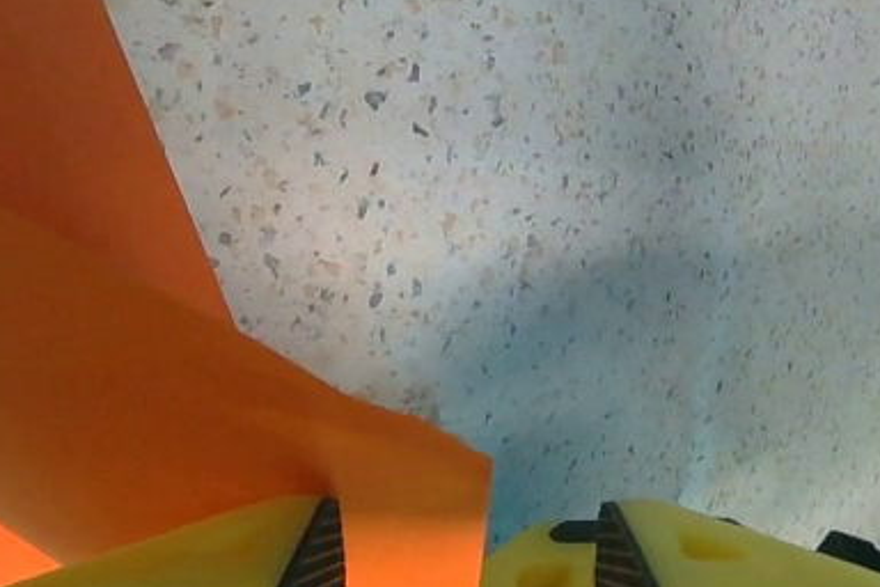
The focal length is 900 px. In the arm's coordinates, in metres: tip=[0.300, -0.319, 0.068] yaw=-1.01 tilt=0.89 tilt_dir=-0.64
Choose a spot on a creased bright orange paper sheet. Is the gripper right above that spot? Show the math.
Creased bright orange paper sheet: pixel (74, 397)
Going straight down, the gripper lands at: (432, 521)
Offset right in the picture ≈ -0.025 m
Offset up in the picture ≈ 0.015 m
Picture right, in the arm's axes = (cos(yaw), sin(yaw)) = (cos(-1.01), sin(-1.01)) = (0.532, -0.847)
Picture up, in the arm's axes = (-sin(yaw), cos(yaw)) = (0.847, 0.532)
Move = offset right × picture right + offset up × picture up = -0.025 × (0.532, -0.847) + 0.015 × (0.847, 0.532) = (-0.001, 0.029) m
Goal = tip + move = (0.300, -0.319) + (-0.001, 0.029) = (0.299, -0.290) m
Length of the move = √((-0.001)² + 0.029²) = 0.029 m
Lined up (within 0.02 m)? 0.029 ≥ 0.02, so no
